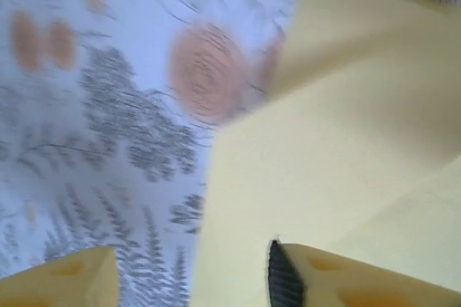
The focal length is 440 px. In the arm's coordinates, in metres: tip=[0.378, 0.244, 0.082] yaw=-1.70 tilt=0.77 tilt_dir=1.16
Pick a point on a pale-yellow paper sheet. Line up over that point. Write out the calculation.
Pale-yellow paper sheet: pixel (347, 143)
Where the gripper would land: (342, 163)
Gap right in the image ≈ 0.001 m
Gap up in the image ≈ 0.007 m
Image right, in the arm's axes = (cos(yaw), sin(yaw)) = (cos(-1.70), sin(-1.70)) = (-0.129, -0.992)
Image up, in the arm's axes = (-sin(yaw), cos(yaw)) = (0.992, -0.129)
Move = gap right · image right + gap up · image up = 0.001 · (-0.129, -0.992) + 0.007 · (0.992, -0.129) = (0.007, -0.002) m
Goal = tip + move = (0.378, 0.244) + (0.007, -0.002) = (0.385, 0.242) m
Distance to move = √(0.007² + (-0.002)²) = 0.007 m
Already lined up (within 0.02 m)? 0.007 < 0.02, so yes
